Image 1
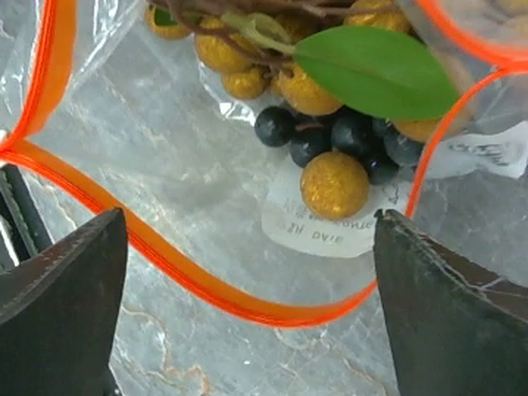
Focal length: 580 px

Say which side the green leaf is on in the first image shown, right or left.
Right.

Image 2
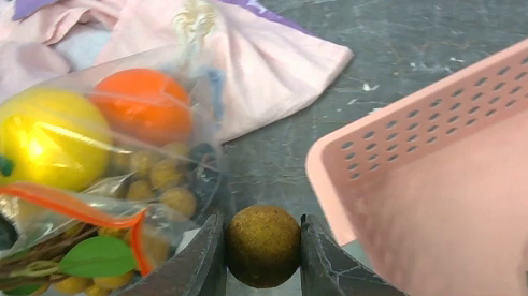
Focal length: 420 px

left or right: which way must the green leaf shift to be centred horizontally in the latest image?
Right.

